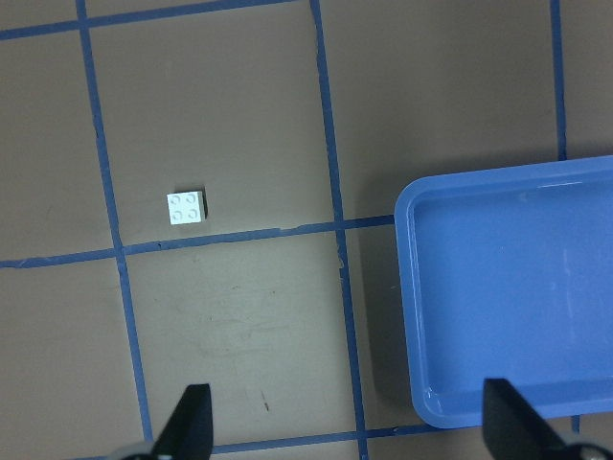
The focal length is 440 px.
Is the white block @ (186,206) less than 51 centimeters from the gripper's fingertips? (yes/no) Yes.
